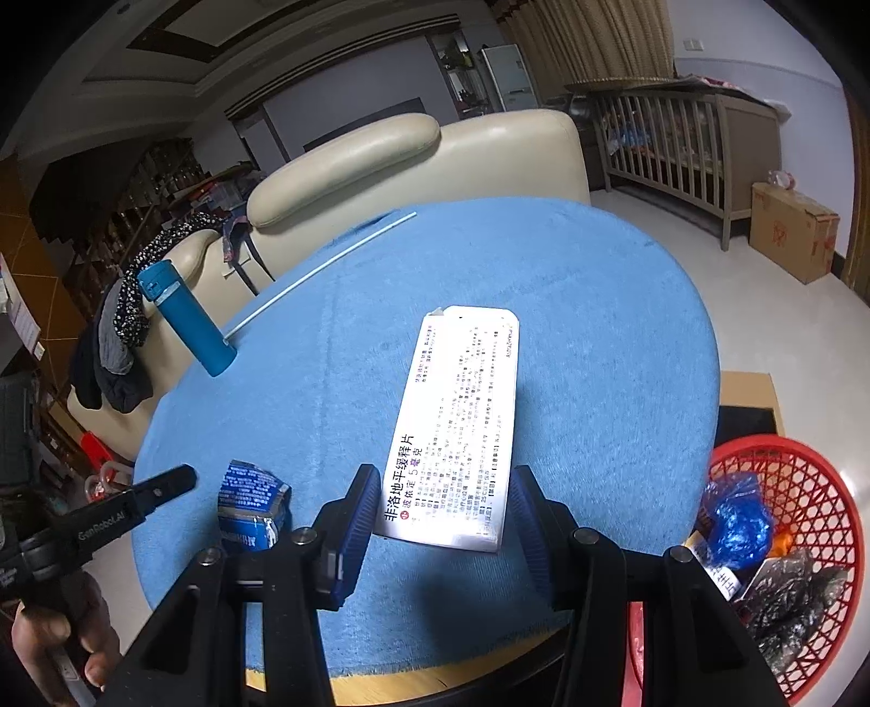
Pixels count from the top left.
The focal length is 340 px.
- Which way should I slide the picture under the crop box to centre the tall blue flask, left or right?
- Right
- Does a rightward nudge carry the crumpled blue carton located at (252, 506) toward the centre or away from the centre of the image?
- Toward the centre
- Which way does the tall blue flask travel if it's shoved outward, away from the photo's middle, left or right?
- Left
